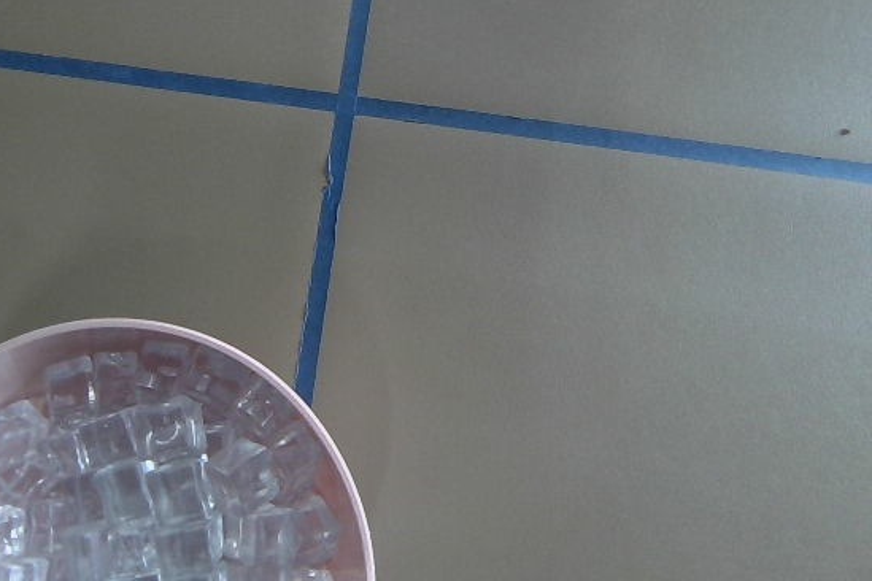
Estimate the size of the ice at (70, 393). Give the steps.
Actual span ≈ 2.8 cm
Edges: (68, 360), (73, 423)
Span in pixels = √((73 - 68)² + (423 - 360)²) = 63 px
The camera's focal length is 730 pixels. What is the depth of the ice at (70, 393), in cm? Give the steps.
Depth = focal length × actual span / span in pixels = 730 × 2.8 / 63 = 32.4 cm
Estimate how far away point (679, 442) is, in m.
0.374
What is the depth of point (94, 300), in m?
0.383
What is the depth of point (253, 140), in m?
0.390
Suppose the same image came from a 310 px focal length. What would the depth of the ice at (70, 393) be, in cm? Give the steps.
Depth = focal length × actual span / span in pixels = 310 × 2.8 / 63 = 13.8 cm
